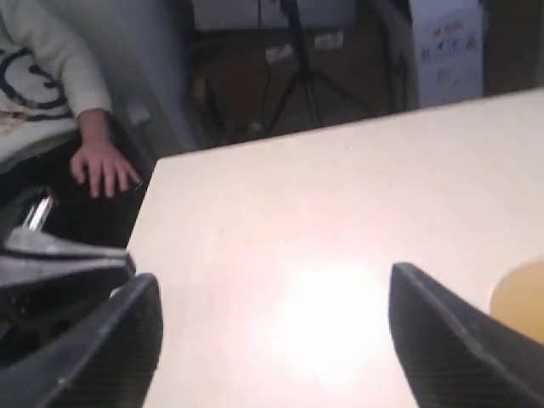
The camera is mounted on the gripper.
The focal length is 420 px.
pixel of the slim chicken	No slim chicken visible.
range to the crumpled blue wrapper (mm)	Not in this picture.
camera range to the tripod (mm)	1347
